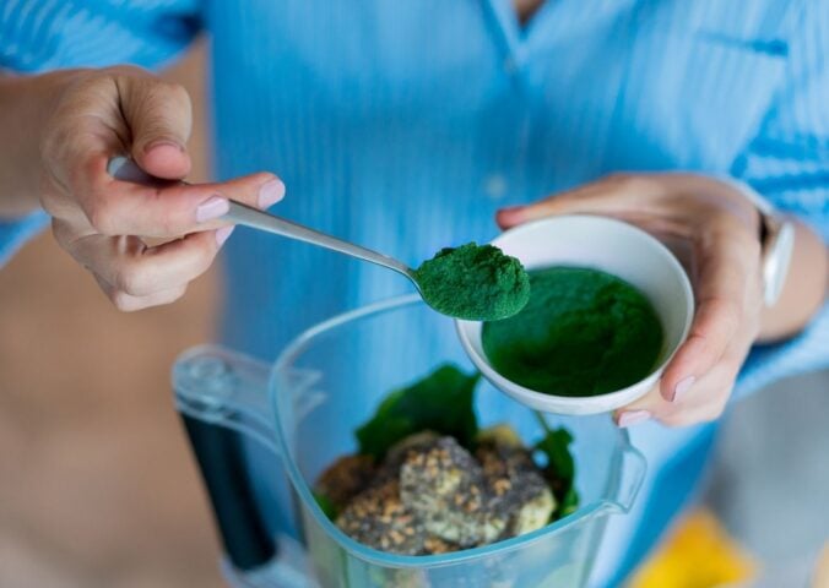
I'm trying to tell which is farther from the camera, the metal spoon near [271, 223] or the black blender part near [229, 494].
a. the black blender part
b. the metal spoon
a.
does the camera sit more than 0.35 m from the white ceramic bowl near [610, 259]
a. Yes
b. No
a.
If you measured straight from the metal spoon near [271, 223] to the white ceramic bowl near [610, 259] with a ruler, what would you get?
a. 0.152 m
b. 0.294 m
a.
